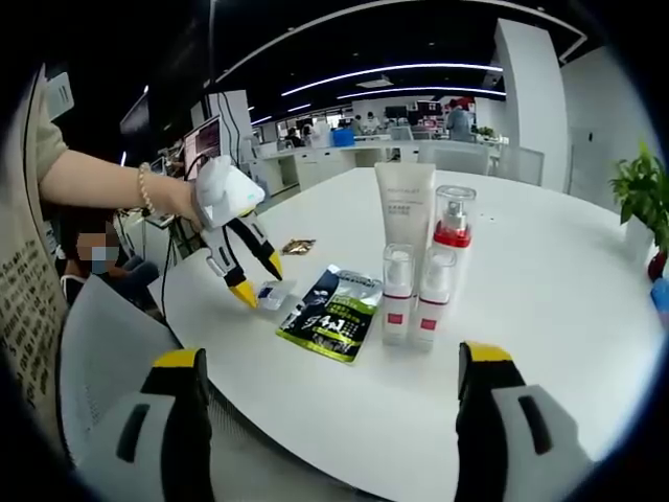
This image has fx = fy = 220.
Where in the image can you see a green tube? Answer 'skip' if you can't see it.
skip

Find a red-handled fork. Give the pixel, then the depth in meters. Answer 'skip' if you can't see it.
skip

